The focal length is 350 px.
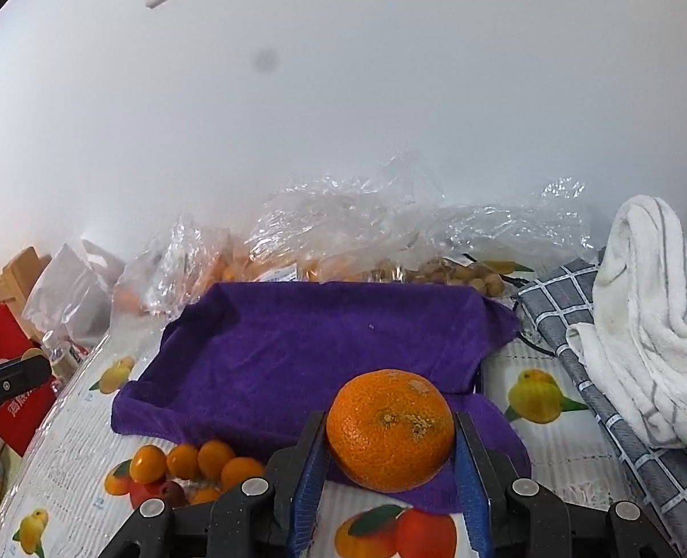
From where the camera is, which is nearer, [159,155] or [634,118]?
[634,118]

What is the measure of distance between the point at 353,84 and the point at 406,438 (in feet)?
1.408

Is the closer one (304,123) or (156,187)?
(304,123)

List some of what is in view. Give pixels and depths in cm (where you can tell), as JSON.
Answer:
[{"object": "white towel", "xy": [663, 337], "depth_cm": 18.1}, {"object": "grey checked cloth", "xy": [686, 491]}]

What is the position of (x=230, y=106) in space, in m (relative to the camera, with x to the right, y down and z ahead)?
(-0.169, -0.254, 0.450)

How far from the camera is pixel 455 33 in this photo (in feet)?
1.108

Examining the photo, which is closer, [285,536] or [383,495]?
[285,536]

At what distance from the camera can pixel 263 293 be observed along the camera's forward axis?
1.410 feet

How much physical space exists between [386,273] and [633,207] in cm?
28.1

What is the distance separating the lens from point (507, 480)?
0.223 feet

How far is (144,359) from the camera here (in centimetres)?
40.1

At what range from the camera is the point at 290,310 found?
1.372ft

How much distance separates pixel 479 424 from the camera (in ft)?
0.698

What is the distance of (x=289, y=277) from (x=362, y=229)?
108 mm

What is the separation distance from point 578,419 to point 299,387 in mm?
255

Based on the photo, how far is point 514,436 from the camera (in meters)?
0.202

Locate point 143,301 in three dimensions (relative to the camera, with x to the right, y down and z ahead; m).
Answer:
(-0.304, 0.022, 0.470)

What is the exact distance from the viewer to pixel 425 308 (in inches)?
14.49
